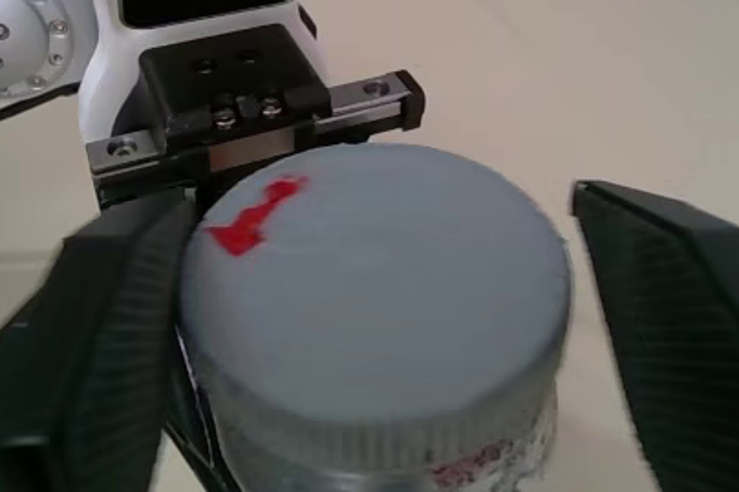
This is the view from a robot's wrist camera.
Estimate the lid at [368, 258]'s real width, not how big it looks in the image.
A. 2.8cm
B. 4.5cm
B.
